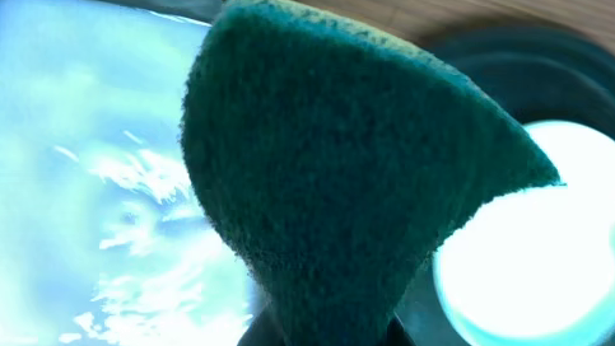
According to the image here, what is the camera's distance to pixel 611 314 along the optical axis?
1.114 ft

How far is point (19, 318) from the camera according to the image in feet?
0.84

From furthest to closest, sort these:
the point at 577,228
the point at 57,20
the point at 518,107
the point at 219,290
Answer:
the point at 577,228, the point at 518,107, the point at 219,290, the point at 57,20

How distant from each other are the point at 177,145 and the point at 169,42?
0.205 ft

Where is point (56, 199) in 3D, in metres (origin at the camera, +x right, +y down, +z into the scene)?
(-0.148, 0.015, 0.250)

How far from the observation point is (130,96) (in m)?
0.25

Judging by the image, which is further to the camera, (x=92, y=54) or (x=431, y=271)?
(x=431, y=271)

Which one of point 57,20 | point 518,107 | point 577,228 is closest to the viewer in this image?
point 57,20

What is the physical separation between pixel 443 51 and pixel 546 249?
7.11 inches

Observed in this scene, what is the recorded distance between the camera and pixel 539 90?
302mm

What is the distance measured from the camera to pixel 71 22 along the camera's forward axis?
0.24m

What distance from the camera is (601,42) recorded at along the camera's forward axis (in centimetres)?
31.4

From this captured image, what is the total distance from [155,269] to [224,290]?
0.150ft

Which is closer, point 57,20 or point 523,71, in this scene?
point 57,20

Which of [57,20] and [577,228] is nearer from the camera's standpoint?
[57,20]

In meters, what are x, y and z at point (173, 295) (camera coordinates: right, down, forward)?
(-0.085, 0.079, 0.273)

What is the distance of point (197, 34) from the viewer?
0.25 m

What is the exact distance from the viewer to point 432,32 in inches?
11.22

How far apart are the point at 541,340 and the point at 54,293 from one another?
35.8 centimetres

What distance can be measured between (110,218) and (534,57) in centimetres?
31.0

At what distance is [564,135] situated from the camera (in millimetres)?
308

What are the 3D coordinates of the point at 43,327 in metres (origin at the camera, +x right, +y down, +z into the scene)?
(-0.159, 0.093, 0.260)
